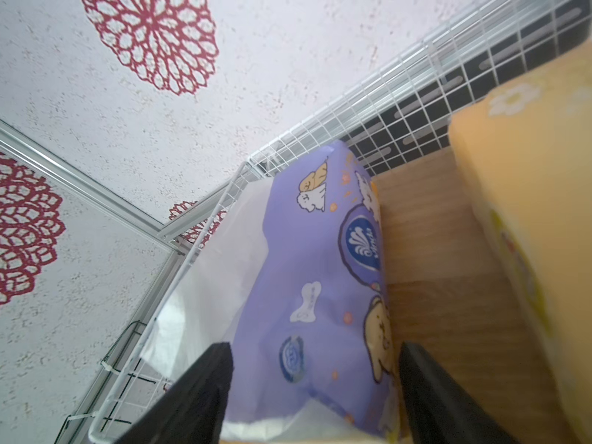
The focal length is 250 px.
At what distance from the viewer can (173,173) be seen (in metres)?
0.513

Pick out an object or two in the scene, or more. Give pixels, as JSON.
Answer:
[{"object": "yellow-orange pack", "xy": [577, 231]}, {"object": "purple pack", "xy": [320, 268]}]

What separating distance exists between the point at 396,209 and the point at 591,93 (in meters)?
0.109

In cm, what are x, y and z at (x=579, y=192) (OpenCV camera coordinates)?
(7.2, -0.7, 5.7)

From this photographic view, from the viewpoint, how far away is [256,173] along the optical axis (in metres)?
0.443

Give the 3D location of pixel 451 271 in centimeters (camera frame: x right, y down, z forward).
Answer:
(7.9, 2.3, 12.0)

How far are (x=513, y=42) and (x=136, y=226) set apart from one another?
75.5 cm

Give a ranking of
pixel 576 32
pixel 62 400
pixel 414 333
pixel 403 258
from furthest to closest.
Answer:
pixel 62 400, pixel 576 32, pixel 403 258, pixel 414 333

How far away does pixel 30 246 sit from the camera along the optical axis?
516 millimetres

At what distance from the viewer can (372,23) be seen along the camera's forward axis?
0.261 metres

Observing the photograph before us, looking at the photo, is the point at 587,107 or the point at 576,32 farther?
the point at 576,32

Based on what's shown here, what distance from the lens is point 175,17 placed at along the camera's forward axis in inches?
12.02

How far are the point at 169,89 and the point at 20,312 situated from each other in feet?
1.521

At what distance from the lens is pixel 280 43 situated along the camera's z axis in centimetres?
29.8

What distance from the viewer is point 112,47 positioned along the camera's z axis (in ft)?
1.156

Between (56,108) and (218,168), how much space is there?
282mm

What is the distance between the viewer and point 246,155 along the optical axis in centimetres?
43.7

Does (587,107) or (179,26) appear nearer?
(587,107)
